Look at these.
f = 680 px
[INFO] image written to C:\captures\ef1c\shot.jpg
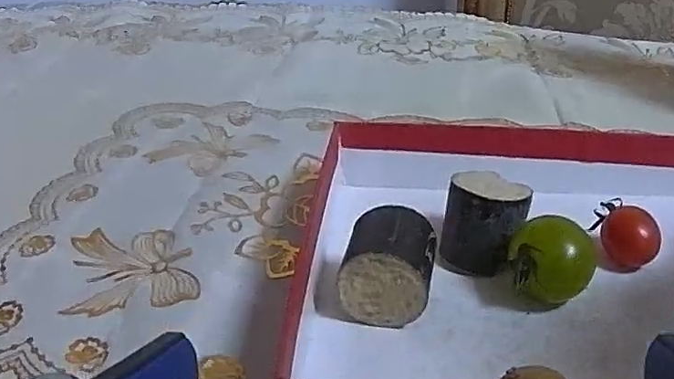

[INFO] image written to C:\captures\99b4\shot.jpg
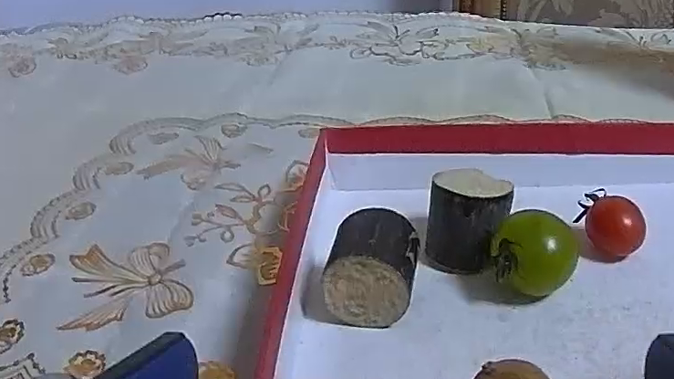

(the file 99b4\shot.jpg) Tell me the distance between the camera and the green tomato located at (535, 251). 26 cm
